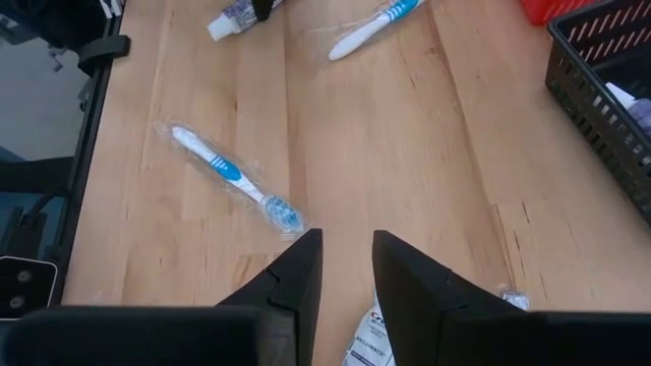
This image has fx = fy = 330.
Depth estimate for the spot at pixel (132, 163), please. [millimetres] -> 297 millimetres
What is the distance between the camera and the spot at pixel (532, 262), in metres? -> 0.202 metres
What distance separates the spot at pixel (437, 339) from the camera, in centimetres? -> 6.0 centimetres
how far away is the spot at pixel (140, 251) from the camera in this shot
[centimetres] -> 26.2 centimetres
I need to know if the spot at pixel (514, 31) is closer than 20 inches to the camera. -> yep
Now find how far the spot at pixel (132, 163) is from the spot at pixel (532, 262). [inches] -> 12.7 inches
